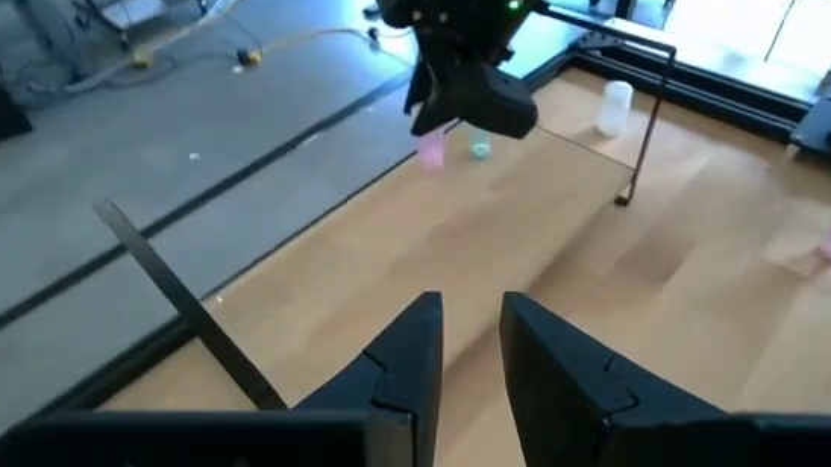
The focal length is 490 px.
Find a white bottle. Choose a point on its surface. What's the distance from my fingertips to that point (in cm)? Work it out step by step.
Where the fingertips would meet: at (470, 322), depth ≈ 11.0 cm
White bottle: at (617, 96), depth ≈ 58.7 cm
Forward = object depth - fingertip depth = 58.7 - 11.0 = 47.7 cm
Right of the fingertips ≈ 22.2 cm
Down from the fingertips ≈ -18.7 cm
Distance = √(forward² + right² + down²) = √(47.7² + 22.2² + (-18.7)²) = 55.8 cm
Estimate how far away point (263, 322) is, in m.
0.414
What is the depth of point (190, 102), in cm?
248.0
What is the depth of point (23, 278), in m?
1.721
